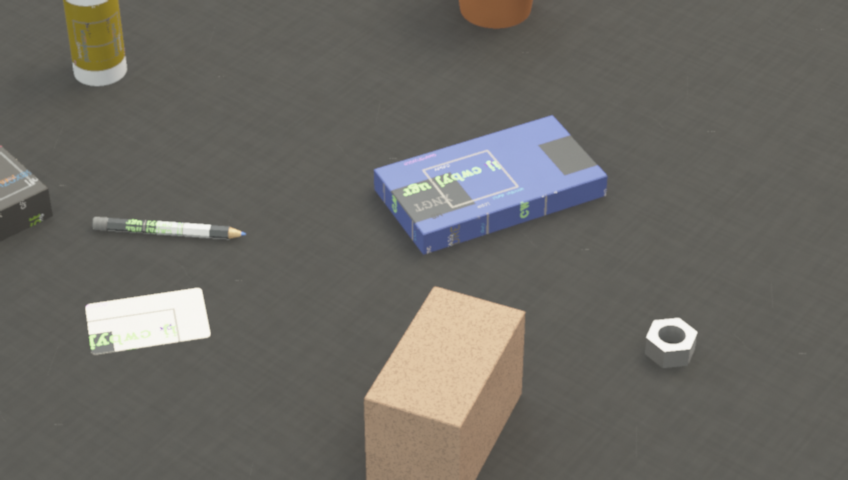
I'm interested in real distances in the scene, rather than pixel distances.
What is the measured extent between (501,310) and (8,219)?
1.358 feet

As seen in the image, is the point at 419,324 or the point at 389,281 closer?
the point at 419,324

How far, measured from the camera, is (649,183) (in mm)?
1495

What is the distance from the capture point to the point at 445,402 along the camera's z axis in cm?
119.8

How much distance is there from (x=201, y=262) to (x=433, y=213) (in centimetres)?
18.1

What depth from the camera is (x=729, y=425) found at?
1.292 metres

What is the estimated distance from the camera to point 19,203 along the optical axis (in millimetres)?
1434

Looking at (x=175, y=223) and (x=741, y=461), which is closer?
(x=741, y=461)

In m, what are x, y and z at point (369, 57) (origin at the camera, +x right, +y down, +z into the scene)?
(-0.048, -0.159, 1.628)

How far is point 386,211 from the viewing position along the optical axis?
1.468 metres

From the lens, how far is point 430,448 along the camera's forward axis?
1.205 m

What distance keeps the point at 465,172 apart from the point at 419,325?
0.813 feet

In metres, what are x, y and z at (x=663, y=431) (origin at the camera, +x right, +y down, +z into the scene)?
(0.165, 0.132, 1.288)

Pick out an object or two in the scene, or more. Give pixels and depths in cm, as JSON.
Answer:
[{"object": "nut", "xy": [669, 351], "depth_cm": 132.4}, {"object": "pencil", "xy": [165, 228], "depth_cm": 144.1}]

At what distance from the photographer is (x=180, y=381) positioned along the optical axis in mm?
1325

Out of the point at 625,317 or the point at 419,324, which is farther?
the point at 625,317

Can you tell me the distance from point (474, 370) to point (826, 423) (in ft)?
0.853

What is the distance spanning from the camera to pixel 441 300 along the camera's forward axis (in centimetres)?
127.1
